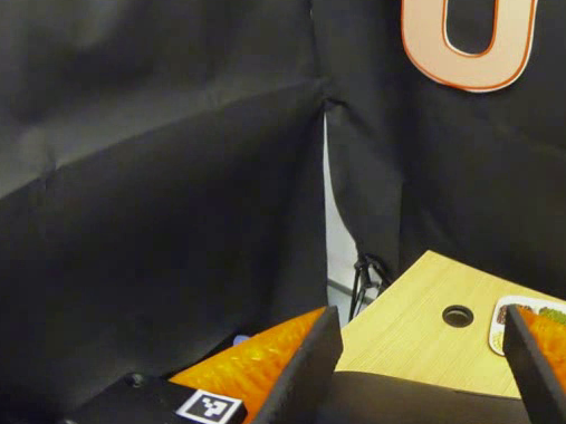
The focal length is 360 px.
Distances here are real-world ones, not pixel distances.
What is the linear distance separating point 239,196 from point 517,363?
0.788 m

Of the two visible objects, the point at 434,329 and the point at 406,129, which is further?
the point at 406,129

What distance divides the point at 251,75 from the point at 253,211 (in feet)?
1.235

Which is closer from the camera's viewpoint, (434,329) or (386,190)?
(434,329)

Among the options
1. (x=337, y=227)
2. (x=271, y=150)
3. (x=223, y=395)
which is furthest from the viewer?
(x=337, y=227)

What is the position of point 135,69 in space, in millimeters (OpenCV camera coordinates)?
(-295, -269, 574)

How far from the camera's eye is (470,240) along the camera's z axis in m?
0.712

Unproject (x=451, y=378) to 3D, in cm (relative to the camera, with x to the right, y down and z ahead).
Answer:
(22.1, 29.4, 43.9)

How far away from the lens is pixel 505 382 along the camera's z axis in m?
0.400

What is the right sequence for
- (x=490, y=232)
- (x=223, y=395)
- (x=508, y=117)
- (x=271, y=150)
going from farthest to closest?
(x=271, y=150) > (x=490, y=232) > (x=508, y=117) > (x=223, y=395)

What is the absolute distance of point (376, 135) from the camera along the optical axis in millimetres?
886

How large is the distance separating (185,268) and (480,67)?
0.790 meters

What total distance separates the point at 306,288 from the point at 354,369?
79.5 cm

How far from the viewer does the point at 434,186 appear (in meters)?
0.750

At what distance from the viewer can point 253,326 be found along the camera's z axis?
3.852ft

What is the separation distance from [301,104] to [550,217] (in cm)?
64.6

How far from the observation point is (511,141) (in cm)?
51.4

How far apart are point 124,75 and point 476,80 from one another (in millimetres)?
645

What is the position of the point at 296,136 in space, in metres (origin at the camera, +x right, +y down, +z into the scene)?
(0.029, -0.216, 0.899)

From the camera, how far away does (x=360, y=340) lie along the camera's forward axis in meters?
0.551

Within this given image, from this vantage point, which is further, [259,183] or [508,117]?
[259,183]

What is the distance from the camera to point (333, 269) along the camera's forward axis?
4.507ft

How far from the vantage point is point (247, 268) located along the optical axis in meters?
1.000
